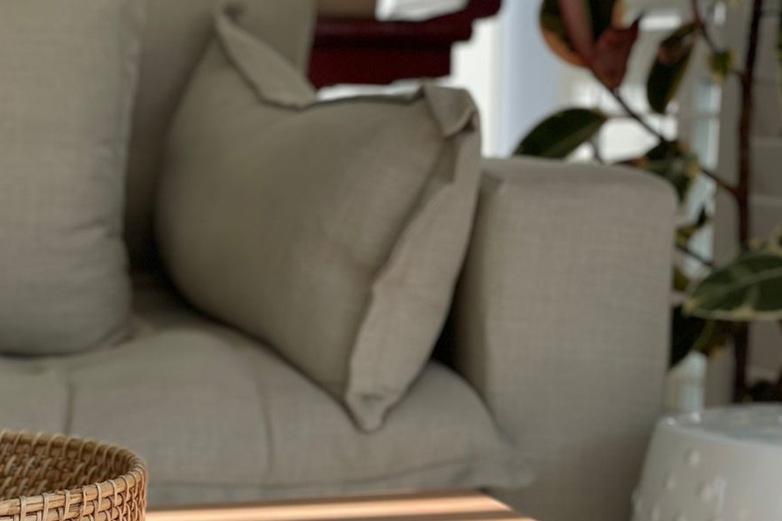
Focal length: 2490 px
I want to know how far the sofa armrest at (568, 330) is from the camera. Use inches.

Roughly 105.4 inches.

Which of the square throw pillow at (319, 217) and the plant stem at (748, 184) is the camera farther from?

I think the plant stem.

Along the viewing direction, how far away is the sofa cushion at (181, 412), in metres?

Maybe 2.570 metres.

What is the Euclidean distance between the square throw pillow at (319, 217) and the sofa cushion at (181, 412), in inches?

It comes to 10.6 inches.

